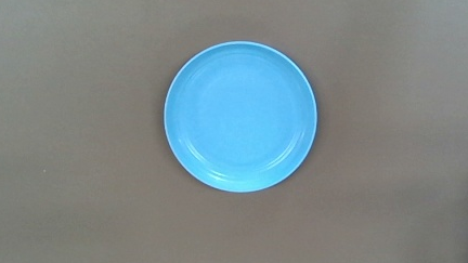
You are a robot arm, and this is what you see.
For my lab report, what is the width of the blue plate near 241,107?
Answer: 20.1 cm
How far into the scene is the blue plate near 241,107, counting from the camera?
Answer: 56.2 cm
